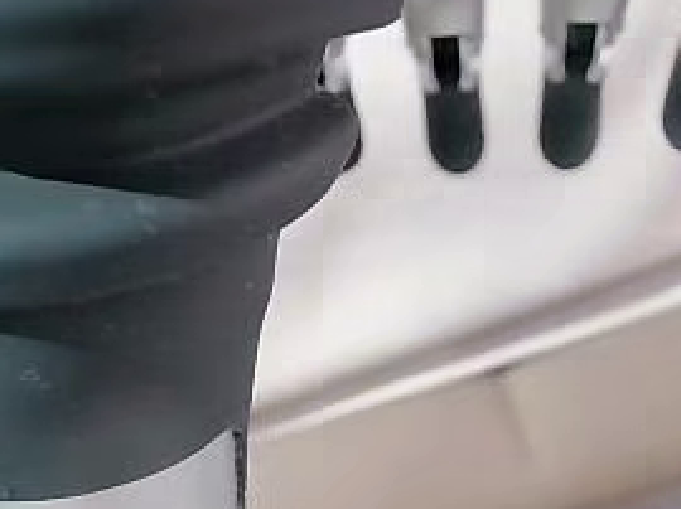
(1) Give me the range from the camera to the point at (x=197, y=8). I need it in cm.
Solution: 5.8 centimetres
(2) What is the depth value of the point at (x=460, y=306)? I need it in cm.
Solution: 38.5 centimetres
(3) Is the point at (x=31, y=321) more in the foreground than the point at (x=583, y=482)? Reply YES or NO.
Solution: YES
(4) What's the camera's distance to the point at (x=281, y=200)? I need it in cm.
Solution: 7.0 centimetres
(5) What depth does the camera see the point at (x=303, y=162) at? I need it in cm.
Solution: 7.2 centimetres
